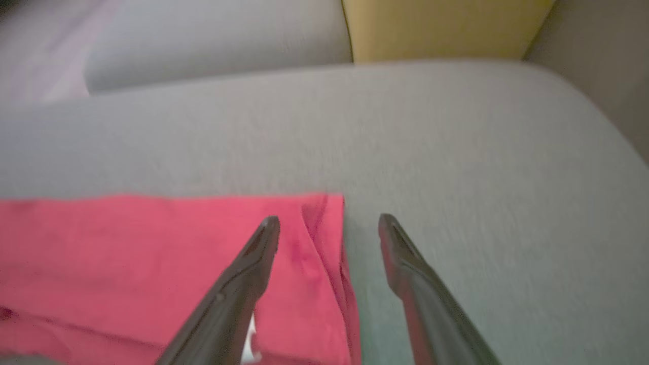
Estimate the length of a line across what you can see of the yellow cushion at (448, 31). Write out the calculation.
Real span ≈ 32.0 cm
Edge pixels: (349, 31), (537, 31)
Apparent span = 537 − 349 = 188 px
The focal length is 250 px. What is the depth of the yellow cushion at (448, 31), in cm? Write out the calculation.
Depth = focal length × real span / apparent span = 250 × 32.0 / 188 = 42.6 cm
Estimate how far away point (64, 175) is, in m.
0.268
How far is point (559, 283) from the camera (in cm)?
18.4
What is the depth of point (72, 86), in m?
1.068
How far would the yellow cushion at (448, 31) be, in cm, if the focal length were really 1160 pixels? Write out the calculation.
Depth = focal length × real span / apparent span = 1160 × 32.0 / 188 = 197.4 cm
